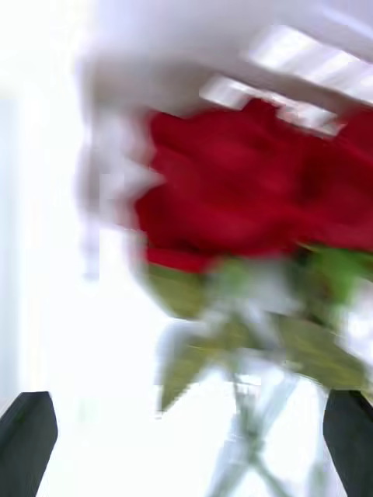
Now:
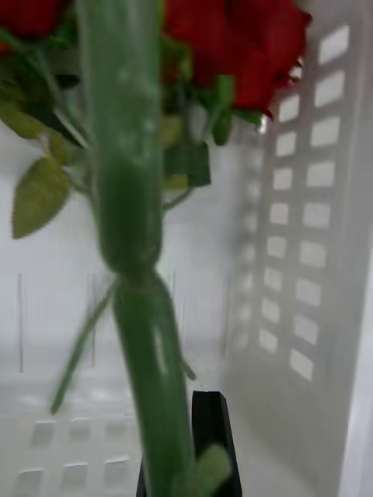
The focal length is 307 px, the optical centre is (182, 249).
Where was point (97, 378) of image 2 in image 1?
out of view
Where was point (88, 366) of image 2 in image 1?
out of view
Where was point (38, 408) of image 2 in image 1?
out of view
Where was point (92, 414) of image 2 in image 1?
out of view
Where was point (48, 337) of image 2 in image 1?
out of view
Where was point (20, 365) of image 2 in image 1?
out of view
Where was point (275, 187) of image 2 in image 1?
out of view
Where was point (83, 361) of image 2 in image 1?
out of view
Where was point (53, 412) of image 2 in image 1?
out of view
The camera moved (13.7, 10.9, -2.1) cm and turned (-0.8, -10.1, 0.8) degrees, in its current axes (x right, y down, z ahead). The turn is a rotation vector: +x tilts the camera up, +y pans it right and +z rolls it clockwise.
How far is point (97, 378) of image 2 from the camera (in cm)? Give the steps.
Match in image 1: out of view, so can't triangulate
Depth: about 23.8 cm
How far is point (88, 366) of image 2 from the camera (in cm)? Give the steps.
Match in image 1: out of view, so can't triangulate
Depth: about 23.6 cm
